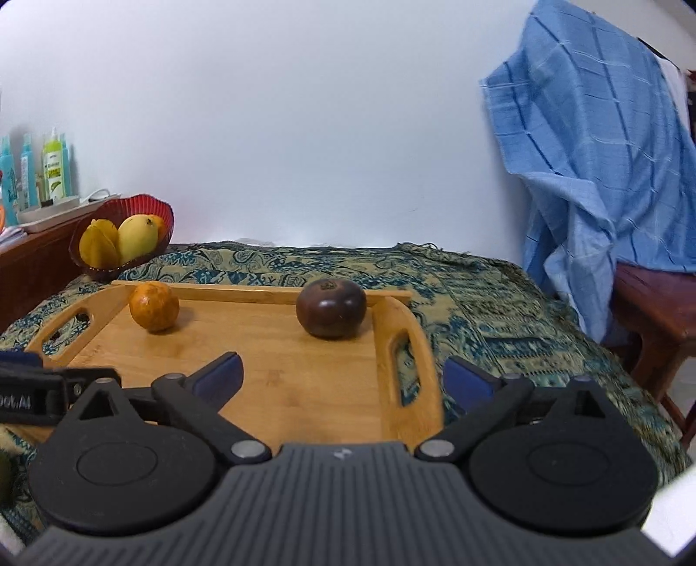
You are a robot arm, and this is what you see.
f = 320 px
The picture puts point (x=583, y=368) at a depth of 26 centimeters.
Looking through the camera, point (x=385, y=59) is about 56 centimeters away.
In this image, the depth of point (x=458, y=288) is roughly 44 centimeters.
